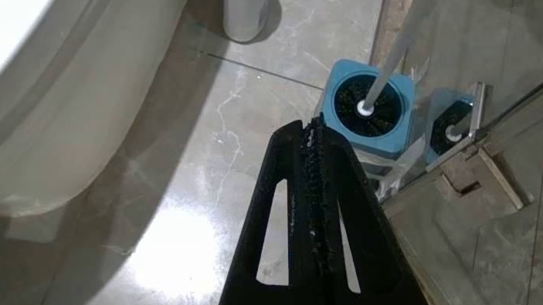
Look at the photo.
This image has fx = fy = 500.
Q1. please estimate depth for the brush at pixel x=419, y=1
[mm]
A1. 392 mm

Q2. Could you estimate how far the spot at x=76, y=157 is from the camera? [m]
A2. 0.602 m

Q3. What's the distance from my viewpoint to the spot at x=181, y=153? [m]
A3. 0.706 m

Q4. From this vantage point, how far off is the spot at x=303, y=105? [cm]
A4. 75.6 cm

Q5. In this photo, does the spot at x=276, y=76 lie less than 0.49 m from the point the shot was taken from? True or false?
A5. False

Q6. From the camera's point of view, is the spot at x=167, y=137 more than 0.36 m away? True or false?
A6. True

